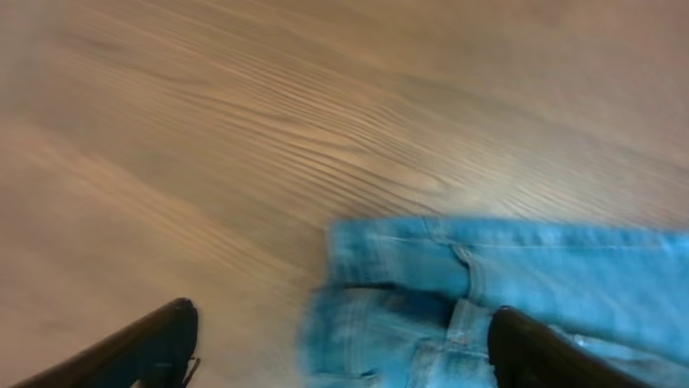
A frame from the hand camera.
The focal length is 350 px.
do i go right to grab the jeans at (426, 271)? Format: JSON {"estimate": true}
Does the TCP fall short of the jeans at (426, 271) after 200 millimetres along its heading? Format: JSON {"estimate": false}
